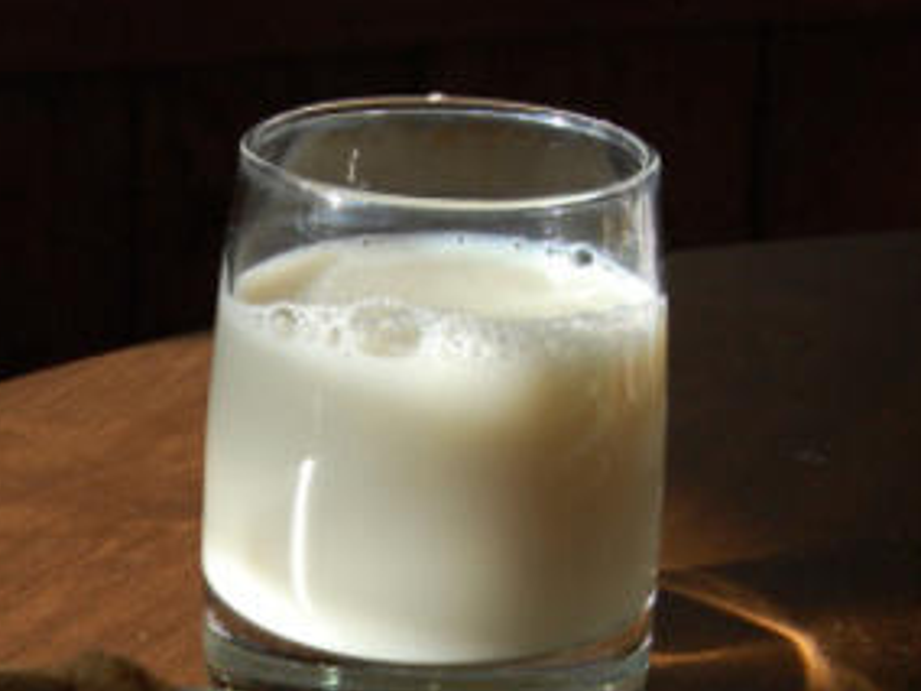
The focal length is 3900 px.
The camera depth at the glass rim seen at (x=458, y=108) is 0.65m.
The true length of the glass rim seen at (x=458, y=108), not its pixel size, is 0.07m.
Going straight from the drinking glass seen at (x=442, y=423) to the glass rim seen at (x=458, y=108) covers 0.07m.
